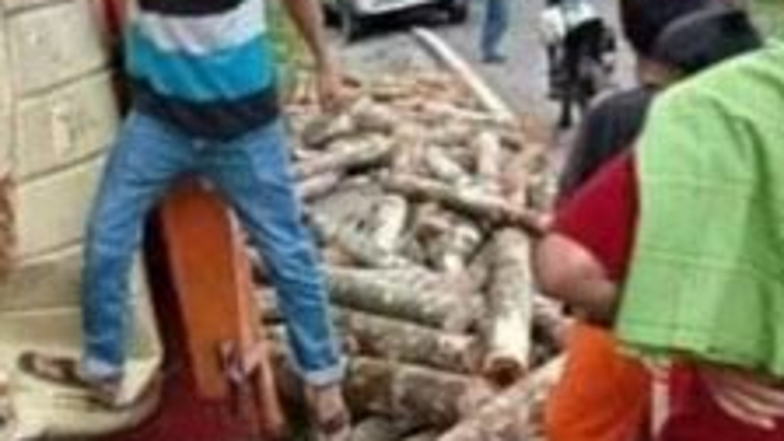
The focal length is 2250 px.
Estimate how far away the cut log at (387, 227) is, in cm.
975.8
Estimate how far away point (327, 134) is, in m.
12.94
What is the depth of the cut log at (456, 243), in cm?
902.7
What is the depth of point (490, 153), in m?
12.47
